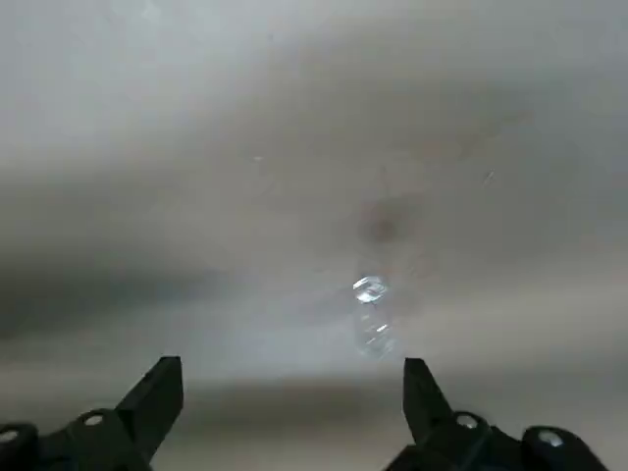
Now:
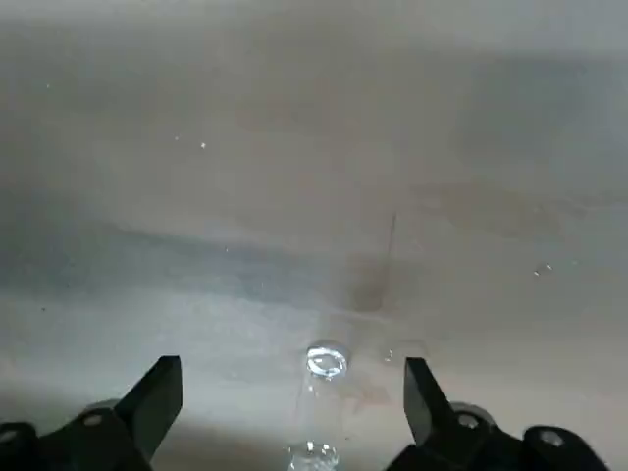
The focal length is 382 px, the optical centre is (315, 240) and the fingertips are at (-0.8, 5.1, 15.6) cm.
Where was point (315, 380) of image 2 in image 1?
[364, 307]
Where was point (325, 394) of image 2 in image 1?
[376, 319]
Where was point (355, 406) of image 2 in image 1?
[401, 322]
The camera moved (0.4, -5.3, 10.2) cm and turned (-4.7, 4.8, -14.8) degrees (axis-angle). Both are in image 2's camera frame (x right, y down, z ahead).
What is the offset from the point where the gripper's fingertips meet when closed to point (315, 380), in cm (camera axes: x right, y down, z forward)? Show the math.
Same point in image 1: (364, 307)
Lens distortion: small
Corrected for the turn = (364, 307) rotated by (4.7, -4.8, 14.8) degrees = (317, 281)
Parallax in y = 281 - 380 = -99 px
Pixels from centre = 281 - 240 = 41 px
Depth = (focal length * move down - pixels from centre * move ahead) / parallax = (382 * (-5.3) - 41 * 10.2) / (-99) = (-2024.6 - 418.2) / (-99) = -2442.8 / (-99) = 24.7 cm
Right of the camera = (x - centre x) * depth / focal length = (315 - 315) * 24.7 / 382 = 0.0 cm
Down from the camera = (y - centre y) * depth / focal length = (380 - 240) * 24.7 / 382 = 9.1 cm
Offset = (right, down, depth) - fingertips = (0.0, 9.1, 24.7) - (-0.8, 5.1, 15.6) = (0.8, 4.0, 9.1) cm
If I closed now, would that point be between the fingertips? no
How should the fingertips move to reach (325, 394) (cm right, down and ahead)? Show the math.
Same point in image 1: (376, 319)
Lens distortion: small
Corrected for the turn = (376, 319) rotated by (4.7, -4.8, 14.8) degrees = (326, 295)
Parallax in y = 295 - 394 = -99 px
Pixels from centre = 295 - 240 = 55 px
Depth = (focal length * move down - pixels from centre * move ahead) / parallax = (382 * (-5.3) - 55 * 10.2) / (-99) = (-2024.6 - 561) / (-99) = -2585.6 / (-99) = 26.1 cm
Right of the camera = (x - centre x) * depth / focal length = (325 - 315) * 26.1 / 382 = 0.7 cm
Down from the camera = (y - centre y) * depth / focal length = (394 - 240) * 26.1 / 382 = 10.5 cm
Offset = (right, down, depth) - fingertips = (0.7, 10.5, 26.1) - (-0.8, 5.1, 15.6) = (1.5, 5.4, 10.5) cm
If I closed now, would that point be between the fingertips? no
